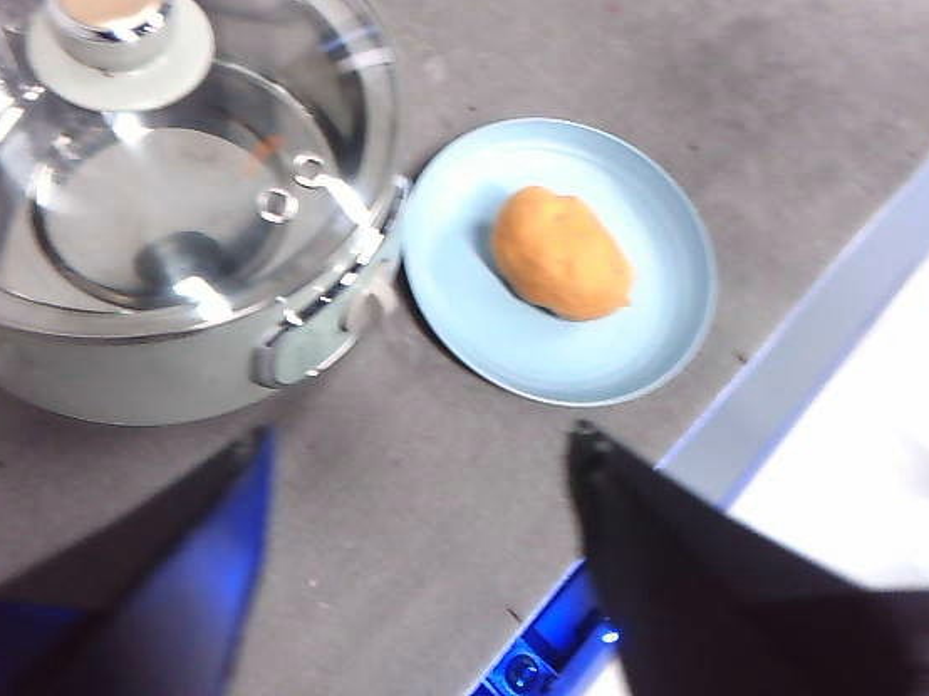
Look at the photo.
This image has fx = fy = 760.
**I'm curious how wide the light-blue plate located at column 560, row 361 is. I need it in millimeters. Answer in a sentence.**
The real width of the light-blue plate located at column 560, row 361 is roughly 201mm.

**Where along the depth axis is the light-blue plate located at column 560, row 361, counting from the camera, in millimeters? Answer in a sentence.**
The camera is separated from the light-blue plate located at column 560, row 361 by 462mm.

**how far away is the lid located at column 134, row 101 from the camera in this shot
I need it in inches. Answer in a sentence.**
The lid located at column 134, row 101 sits 12.0in from the camera.

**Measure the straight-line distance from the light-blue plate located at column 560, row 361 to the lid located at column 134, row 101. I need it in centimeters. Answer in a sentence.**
Taking depth into account, the light-blue plate located at column 560, row 361 and the lid located at column 134, row 101 are 27.9cm apart.

